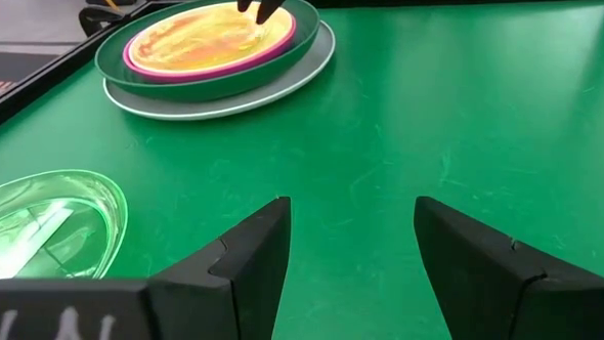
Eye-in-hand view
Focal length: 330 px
- In the left-right direction, how far is the dark-green plate at (203, 90) from the fingers? [centimeters]
- 11.8 cm to the left.
- What's the approach-axis offset to the translucent green dish at (59, 208) from the fingertips? [centimeters]
- 12.1 cm.
- Camera frame question: should the TCP go up or down to point at the dark-green plate at (203, 90)?
- Up.
